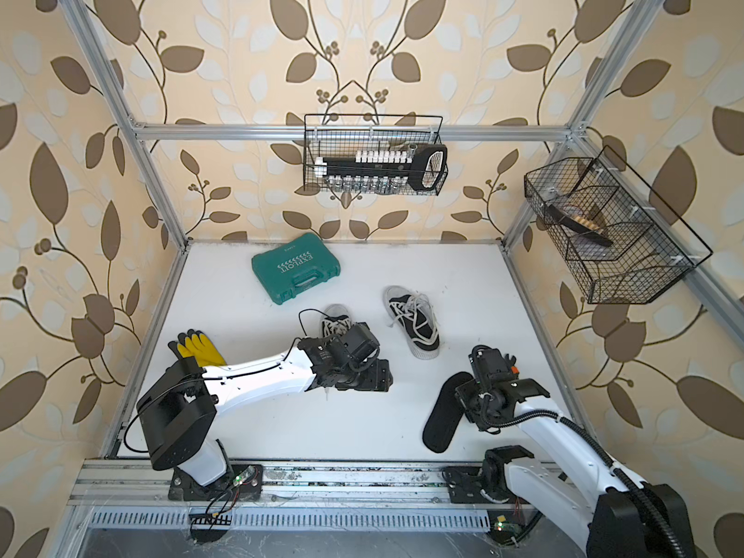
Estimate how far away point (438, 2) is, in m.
0.730
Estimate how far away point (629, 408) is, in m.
0.776
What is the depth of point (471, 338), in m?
0.989
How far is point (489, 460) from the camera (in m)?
0.675
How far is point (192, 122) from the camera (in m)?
0.932
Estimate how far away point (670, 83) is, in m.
0.698
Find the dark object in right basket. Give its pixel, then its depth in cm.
(551, 213), 78.3 cm
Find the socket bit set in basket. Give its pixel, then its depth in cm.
(423, 166), 85.0 cm
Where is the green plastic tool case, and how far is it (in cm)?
(291, 268), 108.9 cm
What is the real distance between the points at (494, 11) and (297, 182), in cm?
56.3
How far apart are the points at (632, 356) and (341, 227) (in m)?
0.851
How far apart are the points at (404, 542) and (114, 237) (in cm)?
99.4
